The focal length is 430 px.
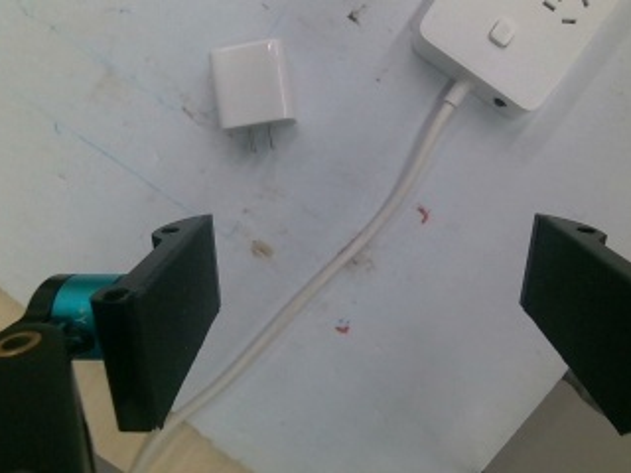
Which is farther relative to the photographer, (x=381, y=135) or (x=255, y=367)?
(x=255, y=367)

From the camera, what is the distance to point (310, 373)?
0.307 meters

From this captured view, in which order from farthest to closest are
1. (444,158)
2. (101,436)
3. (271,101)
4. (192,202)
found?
(101,436)
(192,202)
(444,158)
(271,101)

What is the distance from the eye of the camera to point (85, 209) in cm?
31.0

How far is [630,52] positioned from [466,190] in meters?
0.132

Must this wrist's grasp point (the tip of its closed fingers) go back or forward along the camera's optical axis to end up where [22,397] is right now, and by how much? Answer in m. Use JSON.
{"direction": "back", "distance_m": 0.057}

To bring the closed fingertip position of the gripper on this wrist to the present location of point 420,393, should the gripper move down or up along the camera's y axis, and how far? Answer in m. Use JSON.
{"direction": "down", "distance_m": 0.104}

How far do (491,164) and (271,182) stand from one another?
5.80 inches

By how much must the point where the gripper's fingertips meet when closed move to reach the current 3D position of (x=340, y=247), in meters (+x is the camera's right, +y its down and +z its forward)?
(0.003, 0.000, 0.181)

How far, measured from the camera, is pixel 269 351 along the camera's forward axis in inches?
12.14

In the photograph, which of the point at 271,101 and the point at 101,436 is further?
the point at 101,436

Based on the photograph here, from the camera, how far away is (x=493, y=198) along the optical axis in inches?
10.98

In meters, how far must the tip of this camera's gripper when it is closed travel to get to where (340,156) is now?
0.184

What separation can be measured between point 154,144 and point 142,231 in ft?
0.201

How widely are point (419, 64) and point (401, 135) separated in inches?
1.82

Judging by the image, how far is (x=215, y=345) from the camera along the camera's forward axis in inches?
12.27

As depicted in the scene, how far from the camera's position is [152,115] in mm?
296

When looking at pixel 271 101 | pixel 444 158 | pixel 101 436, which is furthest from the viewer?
pixel 101 436

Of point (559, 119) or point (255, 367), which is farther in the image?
point (255, 367)

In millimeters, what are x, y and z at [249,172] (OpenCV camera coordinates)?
(-45, -44, 294)

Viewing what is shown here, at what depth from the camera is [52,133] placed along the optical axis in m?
0.306

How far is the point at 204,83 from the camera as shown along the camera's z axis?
29.0 cm

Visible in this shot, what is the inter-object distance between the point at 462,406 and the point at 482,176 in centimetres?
16.2

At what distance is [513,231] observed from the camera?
28.0 centimetres

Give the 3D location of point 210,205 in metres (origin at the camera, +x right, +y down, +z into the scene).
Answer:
(-0.073, -0.021, 0.300)

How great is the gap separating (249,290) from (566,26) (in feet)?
0.838

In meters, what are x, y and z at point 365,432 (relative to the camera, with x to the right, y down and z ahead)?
(0.037, 0.142, 0.308)
